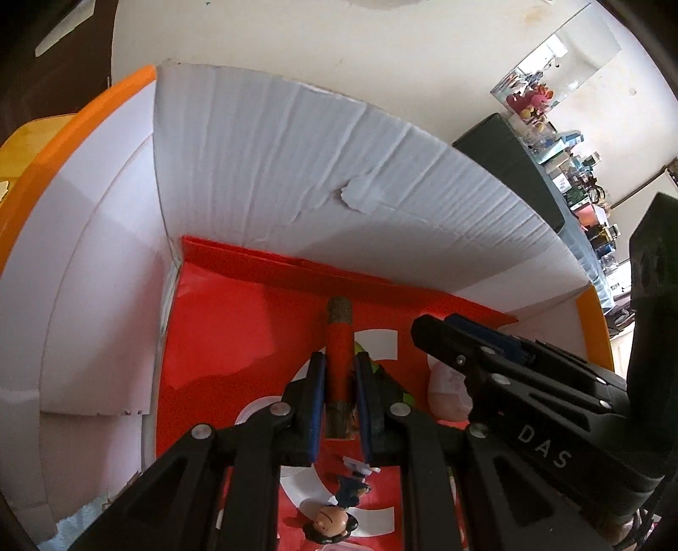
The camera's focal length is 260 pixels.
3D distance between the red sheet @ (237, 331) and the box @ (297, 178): 0.082 meters
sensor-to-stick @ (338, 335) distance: 0.117 meters
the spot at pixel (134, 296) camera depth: 0.073 meters
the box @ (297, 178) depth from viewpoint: 0.082 meters
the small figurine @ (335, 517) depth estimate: 0.090 meters
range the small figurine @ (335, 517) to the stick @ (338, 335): 0.092 meters
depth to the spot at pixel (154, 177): 0.068 meters
